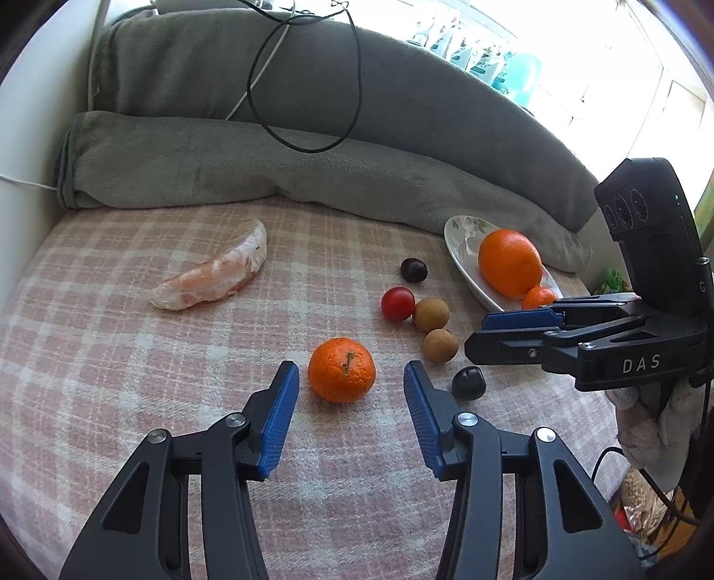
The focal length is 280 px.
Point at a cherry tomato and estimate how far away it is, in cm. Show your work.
Pixel: (397, 300)
Edges: (381, 304), (415, 304)
Size in pixels = 415 - 381 = 34 px
True size: about 2.5 cm
Distance from the camera = focal length * true size / size in pixels = 280 * 2.5 / 34 = 20.6 cm
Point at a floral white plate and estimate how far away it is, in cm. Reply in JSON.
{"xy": [464, 232], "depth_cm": 29.4}
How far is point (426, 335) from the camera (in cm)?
18.8
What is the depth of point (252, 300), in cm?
18.0
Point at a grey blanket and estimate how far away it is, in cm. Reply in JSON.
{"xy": [132, 166], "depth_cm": 18.0}
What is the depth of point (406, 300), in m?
0.196
